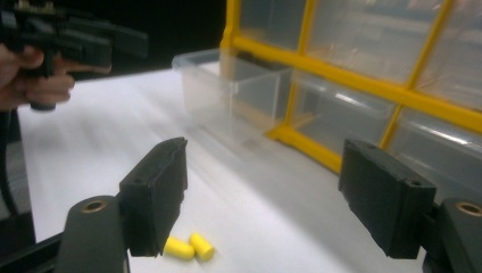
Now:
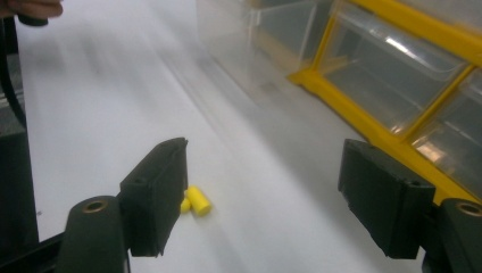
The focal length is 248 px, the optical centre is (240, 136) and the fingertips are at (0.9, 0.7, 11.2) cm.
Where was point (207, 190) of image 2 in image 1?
[208, 237]
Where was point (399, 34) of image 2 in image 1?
[345, 90]
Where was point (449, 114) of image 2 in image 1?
[402, 147]
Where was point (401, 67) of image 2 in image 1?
[353, 114]
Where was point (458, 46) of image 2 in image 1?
[386, 92]
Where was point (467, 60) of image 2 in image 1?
[396, 102]
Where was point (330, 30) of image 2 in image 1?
[293, 93]
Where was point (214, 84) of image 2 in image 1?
[202, 147]
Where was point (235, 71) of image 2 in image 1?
[220, 133]
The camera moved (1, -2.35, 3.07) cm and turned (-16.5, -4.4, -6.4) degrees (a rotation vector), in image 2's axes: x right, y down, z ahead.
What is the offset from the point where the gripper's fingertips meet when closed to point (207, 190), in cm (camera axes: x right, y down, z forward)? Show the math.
Same point in image 1: (208, 237)
Lens distortion: small
With the camera's turn undone = (208, 237) rotated by (16.5, 4.4, 6.4) degrees = (222, 157)
Parallax in y = 157 − 190 = -33 px
Pixels from centre = 157 − 136 = 21 px
Depth = (focal length × move down − pixels from centre × move ahead) ÷ parallax = (248 × (-2.35) − 21 × 3.07) ÷ (-33) = (-582.8 − 64.47) ÷ (-33) = -647.27 ÷ (-33) = 19.6 cm
Right of the camera = (x − centre x) × depth ÷ focal length = (207 − 240) × 19.6 ÷ 248 = -2.6 cm
Down from the camera = (y − centre y) × depth ÷ focal length = (190 − 136) × 19.6 ÷ 248 = 4.3 cm
Offset = (right, down, depth) − fingertips = (-2.6, 4.3, 19.6) − (0.9, 0.7, 11.2) = (-3.5, 3.6, 8.4) cm
Would the fingertips close on that exact spot? no
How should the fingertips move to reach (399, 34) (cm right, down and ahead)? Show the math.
Same point in image 1: (345, 90)
Lens distortion: small
With the camera's turn undone = (345, 90) rotated by (16.5, 4.4, 6.4) degrees = (390, 22)
Parallax in y = 22 − 34 = -12 px
Pixels from centre = 22 − 136 = -114 px
Depth = (focal length × move down − pixels from centre × move ahead) ÷ parallax = (248 × (-2.35) − (-114) × 3.07) ÷ (-12) = (-582.8 − (-349.98)) ÷ (-12) = -232.82 ÷ (-12) = 19.4 cm
Right of the camera ≈ 12.6 cm
Down from the camera ≈ -8.0 cm
Offset = (right, down, depth) − fingertips = (12.6, -8.0, 19.4) − (0.9, 0.7, 11.2) = (11.7, -8.7, 8.2) cm
Would the fingertips close on that exact spot? no
